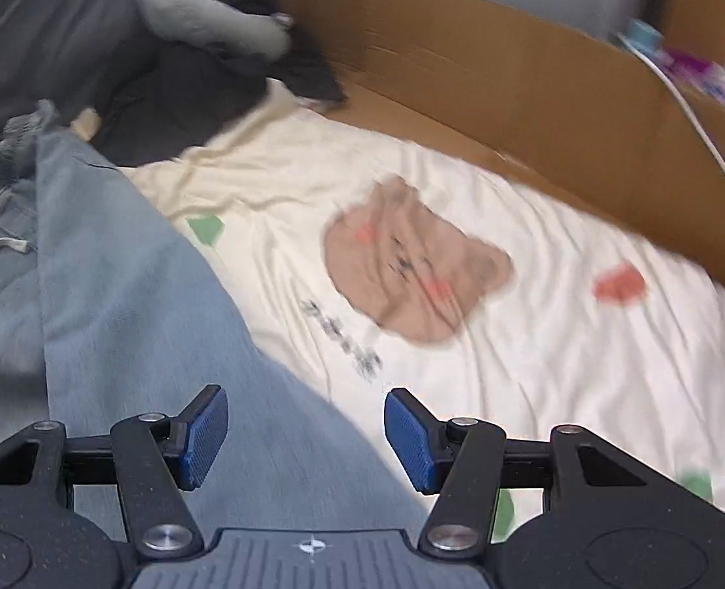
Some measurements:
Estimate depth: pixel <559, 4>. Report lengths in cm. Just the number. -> 52.7
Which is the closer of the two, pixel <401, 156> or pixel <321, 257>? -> pixel <321, 257>
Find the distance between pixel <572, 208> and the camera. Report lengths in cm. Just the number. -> 59.3
